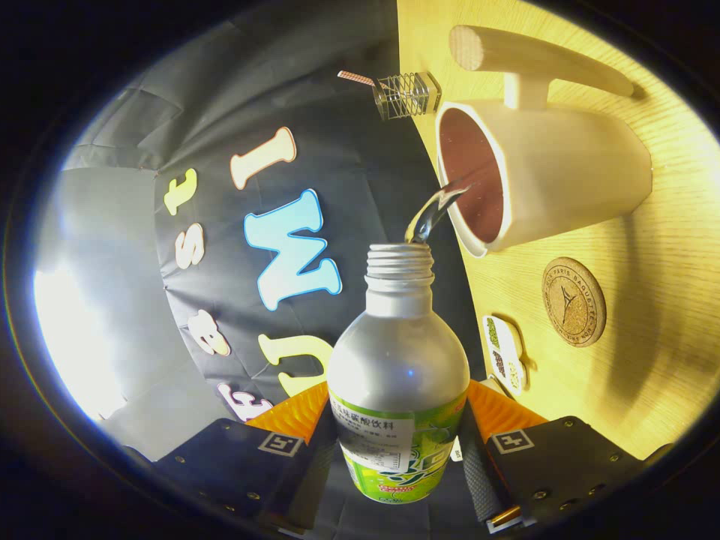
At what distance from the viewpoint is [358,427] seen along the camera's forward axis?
85mm

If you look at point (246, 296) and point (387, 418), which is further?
point (246, 296)

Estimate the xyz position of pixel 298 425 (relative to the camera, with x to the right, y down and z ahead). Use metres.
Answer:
(-0.030, 0.076, 0.084)

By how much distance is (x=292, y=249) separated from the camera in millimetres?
716

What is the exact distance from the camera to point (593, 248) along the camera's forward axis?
0.128 meters

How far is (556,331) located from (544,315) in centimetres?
3.3

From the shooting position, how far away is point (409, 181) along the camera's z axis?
24.13 inches

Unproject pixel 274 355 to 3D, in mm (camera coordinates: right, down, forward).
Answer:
(-314, 339, 785)

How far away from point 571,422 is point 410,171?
678 mm

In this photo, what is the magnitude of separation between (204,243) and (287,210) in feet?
1.420

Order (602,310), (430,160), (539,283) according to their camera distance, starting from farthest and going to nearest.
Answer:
(430,160), (539,283), (602,310)

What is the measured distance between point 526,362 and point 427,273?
0.376 meters

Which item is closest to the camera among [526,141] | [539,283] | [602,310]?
[526,141]

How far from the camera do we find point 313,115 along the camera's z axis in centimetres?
67.0

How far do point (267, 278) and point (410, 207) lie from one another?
49.9cm

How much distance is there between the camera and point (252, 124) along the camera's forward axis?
0.743m

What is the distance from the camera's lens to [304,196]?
69.4 centimetres

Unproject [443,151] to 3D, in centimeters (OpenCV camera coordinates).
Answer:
(5.2, -9.1, 13.8)

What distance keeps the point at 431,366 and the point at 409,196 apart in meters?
0.605

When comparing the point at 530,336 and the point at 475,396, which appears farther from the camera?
the point at 530,336

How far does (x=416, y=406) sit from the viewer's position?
7.8 centimetres

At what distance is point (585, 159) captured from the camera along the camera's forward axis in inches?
2.40

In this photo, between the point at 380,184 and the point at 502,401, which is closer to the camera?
the point at 502,401
